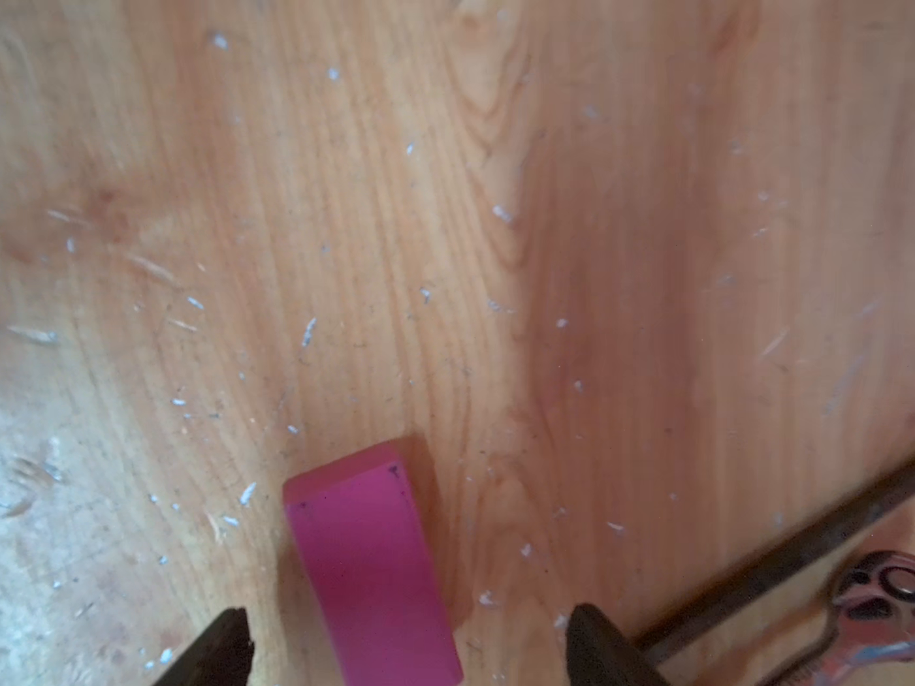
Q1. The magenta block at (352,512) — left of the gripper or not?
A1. Yes.

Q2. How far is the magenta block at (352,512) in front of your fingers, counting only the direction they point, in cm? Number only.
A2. 1.5

